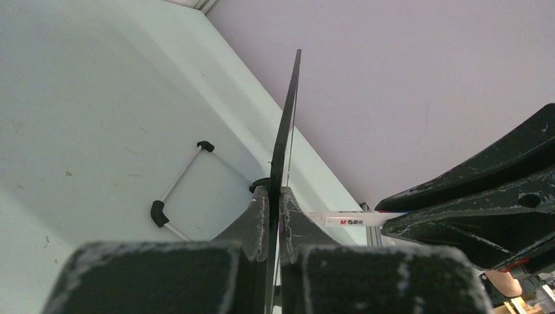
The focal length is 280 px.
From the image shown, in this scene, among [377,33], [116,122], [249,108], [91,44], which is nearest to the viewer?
[116,122]

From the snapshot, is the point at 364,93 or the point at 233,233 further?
the point at 364,93

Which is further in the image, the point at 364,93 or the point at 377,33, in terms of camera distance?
the point at 364,93

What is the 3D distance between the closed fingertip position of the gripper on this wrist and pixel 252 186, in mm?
283

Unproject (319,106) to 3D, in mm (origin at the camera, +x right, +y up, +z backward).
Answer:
(112, 141, -784)

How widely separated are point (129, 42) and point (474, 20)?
2.364 feet

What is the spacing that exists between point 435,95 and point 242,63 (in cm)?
50.6

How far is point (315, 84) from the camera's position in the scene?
0.767 meters

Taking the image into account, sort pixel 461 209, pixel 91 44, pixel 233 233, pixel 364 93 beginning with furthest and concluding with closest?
pixel 364 93 > pixel 91 44 > pixel 461 209 > pixel 233 233

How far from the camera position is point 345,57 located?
72.8 cm

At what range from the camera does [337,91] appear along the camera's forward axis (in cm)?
76.1

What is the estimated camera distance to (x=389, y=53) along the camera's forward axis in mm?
702

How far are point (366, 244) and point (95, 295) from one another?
2.366ft

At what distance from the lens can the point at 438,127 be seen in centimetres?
73.7

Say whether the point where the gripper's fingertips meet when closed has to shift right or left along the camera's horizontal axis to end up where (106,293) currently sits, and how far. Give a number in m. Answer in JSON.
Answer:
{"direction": "left", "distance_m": 0.017}

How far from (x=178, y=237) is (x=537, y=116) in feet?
0.982

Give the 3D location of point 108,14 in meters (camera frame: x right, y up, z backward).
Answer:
(-0.249, 0.208, -0.405)

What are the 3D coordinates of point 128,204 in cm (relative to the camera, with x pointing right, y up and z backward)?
(-13.8, -4.3, -25.6)

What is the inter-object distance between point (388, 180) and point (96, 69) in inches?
29.18

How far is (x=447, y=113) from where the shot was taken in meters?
0.720

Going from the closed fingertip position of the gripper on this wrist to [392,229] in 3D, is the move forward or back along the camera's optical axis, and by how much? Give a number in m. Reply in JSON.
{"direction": "forward", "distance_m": 0.035}

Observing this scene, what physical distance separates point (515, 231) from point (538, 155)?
4.8 cm

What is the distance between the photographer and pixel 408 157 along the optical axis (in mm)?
782

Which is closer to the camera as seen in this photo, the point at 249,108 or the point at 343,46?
the point at 249,108

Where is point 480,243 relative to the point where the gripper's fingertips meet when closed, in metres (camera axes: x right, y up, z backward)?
(0.132, -0.037, -0.032)

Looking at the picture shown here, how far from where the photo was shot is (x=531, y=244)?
165 mm

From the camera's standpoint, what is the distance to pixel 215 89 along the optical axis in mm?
530
